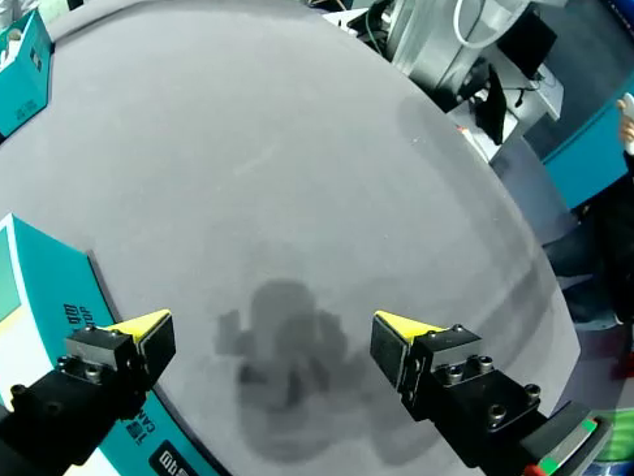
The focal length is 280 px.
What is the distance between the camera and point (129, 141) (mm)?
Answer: 306 mm
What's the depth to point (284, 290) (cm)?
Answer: 29.4 cm
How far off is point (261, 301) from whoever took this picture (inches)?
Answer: 11.3 in
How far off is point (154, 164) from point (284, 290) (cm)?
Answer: 23.3 cm
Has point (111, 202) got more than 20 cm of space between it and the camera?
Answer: yes
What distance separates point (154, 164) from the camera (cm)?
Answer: 30.5 cm
